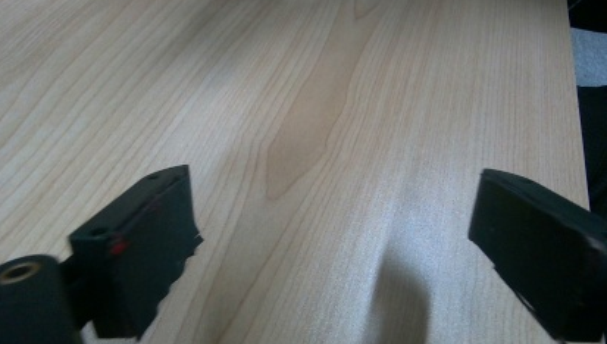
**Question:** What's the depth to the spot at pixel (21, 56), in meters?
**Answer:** about 0.152 m

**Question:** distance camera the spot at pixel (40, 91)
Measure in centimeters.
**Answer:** about 14.2 cm

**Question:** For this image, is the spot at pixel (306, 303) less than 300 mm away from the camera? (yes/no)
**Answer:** yes

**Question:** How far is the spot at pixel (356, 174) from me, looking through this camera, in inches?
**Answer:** about 5.3 in

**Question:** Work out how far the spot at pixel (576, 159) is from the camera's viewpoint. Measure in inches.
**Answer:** about 5.8 in

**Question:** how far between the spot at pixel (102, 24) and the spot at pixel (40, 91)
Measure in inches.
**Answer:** about 2.0 in

